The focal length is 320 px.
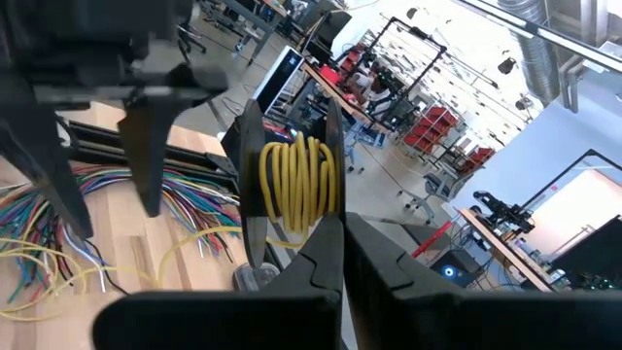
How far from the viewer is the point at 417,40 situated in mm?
3709

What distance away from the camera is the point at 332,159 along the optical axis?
0.122 m

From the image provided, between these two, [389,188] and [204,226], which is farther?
[389,188]

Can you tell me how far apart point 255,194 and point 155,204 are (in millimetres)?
110

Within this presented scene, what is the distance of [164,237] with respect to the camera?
1.468ft

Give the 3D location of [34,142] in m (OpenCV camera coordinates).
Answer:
(-0.138, -0.015, 0.156)

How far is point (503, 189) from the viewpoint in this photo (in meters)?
3.902

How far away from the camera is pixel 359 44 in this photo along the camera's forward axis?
12.542 ft

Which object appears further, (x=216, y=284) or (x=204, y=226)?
(x=204, y=226)

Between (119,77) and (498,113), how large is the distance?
5.157 metres

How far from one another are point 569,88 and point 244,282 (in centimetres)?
497.1

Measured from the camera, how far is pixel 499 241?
2495mm

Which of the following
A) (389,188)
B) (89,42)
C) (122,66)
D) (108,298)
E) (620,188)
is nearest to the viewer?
(89,42)

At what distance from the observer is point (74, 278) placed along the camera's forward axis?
33.1 cm

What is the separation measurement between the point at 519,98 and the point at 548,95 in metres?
0.327

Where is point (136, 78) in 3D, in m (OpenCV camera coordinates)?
(-0.110, -0.060, 0.198)

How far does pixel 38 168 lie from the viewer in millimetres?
161

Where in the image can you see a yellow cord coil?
(299, 190)
